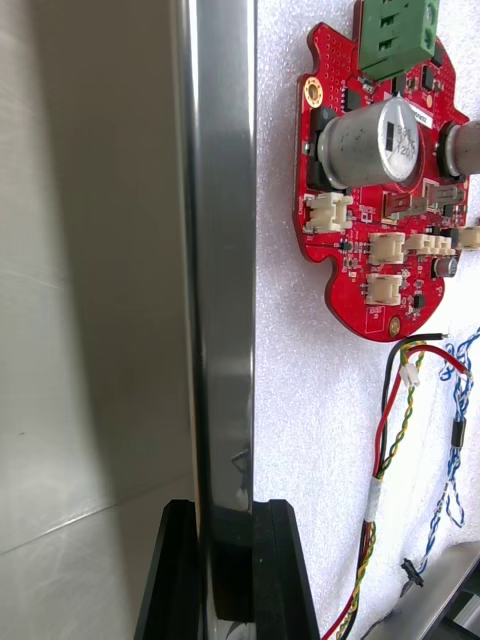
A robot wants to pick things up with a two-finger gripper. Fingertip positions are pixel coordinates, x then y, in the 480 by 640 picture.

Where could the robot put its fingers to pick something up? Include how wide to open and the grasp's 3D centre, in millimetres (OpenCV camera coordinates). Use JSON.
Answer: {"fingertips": [[302, 159], [400, 185]], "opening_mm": 44, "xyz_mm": [37, -43, 117]}

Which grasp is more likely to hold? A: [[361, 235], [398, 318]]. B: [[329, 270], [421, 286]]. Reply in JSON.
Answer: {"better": "B", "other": "slips"}

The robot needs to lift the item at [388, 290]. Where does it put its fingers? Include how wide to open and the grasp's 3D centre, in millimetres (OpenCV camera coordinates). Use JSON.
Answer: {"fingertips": [[340, 281], [417, 270]], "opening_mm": 42, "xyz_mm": [52, -15, 135]}

